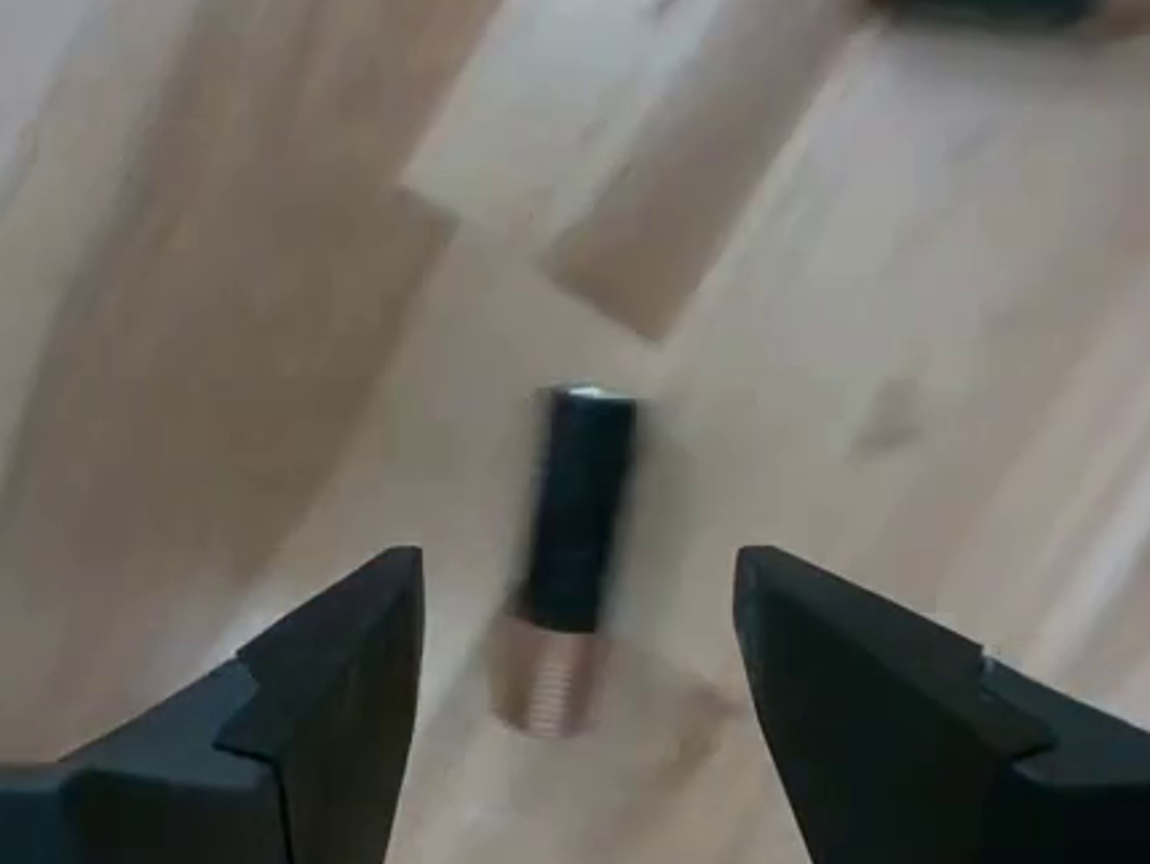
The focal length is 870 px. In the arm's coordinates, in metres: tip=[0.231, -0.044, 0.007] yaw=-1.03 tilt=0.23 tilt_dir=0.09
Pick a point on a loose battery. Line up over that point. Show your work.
Loose battery: pixel (573, 552)
Going straight down, the gripper lands at: (578, 565)
Offset right in the picture: about -0.001 m
Offset up in the picture: about 0.002 m
Picture right, in the arm's axes = (cos(yaw), sin(yaw)) = (cos(-1.03), sin(-1.03)) = (0.515, -0.857)
Picture up, in the arm's axes = (-sin(yaw), cos(yaw)) = (0.857, 0.515)
Move = offset right * picture right + offset up * picture up = -0.001 * (0.515, -0.857) + 0.002 * (0.857, 0.515) = (0.001, 0.002) m
New position = tip + move = (0.231, -0.044) + (0.001, 0.002) = (0.232, -0.042) m
Length of the move = sqrt(0.001^2 + 0.002^2) = 0.002 m
Lined up to begin with (within 0.02 m)? 0.002 < 0.02, so yes
